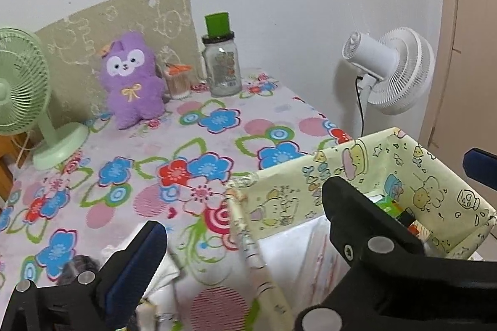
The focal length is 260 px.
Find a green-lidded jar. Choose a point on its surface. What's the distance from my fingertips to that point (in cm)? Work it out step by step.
Where the fingertips would meet: pixel (268, 218), depth ≈ 13.1 cm
Green-lidded jar: pixel (222, 63), depth ≈ 52.6 cm
Ahead = object depth − fingertip depth = 52.6 − 13.1 = 39.5 cm
Right of the fingertips ≈ -9.9 cm
Down from the fingertips ≈ -22.1 cm
Total distance = √(ahead² + right² + down²) = √(39.5² + (-9.9)² + (-22.1)²) = 46.3 cm
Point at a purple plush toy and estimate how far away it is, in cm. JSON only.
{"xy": [132, 80], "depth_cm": 48.1}
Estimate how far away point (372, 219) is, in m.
0.075
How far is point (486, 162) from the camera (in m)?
0.112
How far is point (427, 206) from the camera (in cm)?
22.6
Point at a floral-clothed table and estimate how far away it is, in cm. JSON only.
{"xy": [224, 126], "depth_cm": 47.3}
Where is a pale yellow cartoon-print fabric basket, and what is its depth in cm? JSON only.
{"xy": [355, 164], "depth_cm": 25.2}
